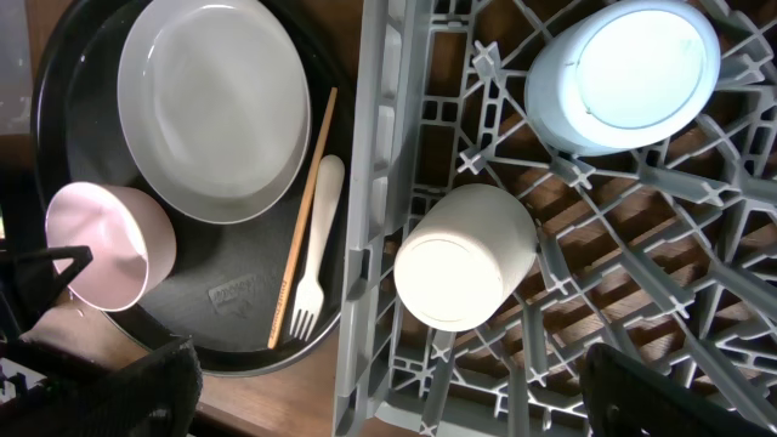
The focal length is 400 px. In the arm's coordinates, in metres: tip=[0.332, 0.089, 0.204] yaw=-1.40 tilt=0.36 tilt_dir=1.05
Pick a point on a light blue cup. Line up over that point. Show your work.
Light blue cup: pixel (631, 73)
Spot straight below the gripper: (446, 249)
Offset right in the picture: about 0.070 m
Offset up in the picture: about 0.078 m
Picture right, in the arm's axes = (cos(yaw), sin(yaw)) = (cos(-1.40), sin(-1.40)) = (0.170, -0.985)
Picture up, in the arm's axes = (-sin(yaw), cos(yaw)) = (0.985, 0.170)
Move = offset right * picture right + offset up * picture up = 0.070 * (0.170, -0.985) + 0.078 * (0.985, 0.170) = (0.089, -0.056) m
New position = tip + move = (0.332, 0.089) + (0.089, -0.056) = (0.421, 0.033) m
Distance to move = sqrt(0.089^2 + (-0.056)^2) = 0.105 m
Lined up already (within 0.02 m)? 0.105 >= 0.02, so no
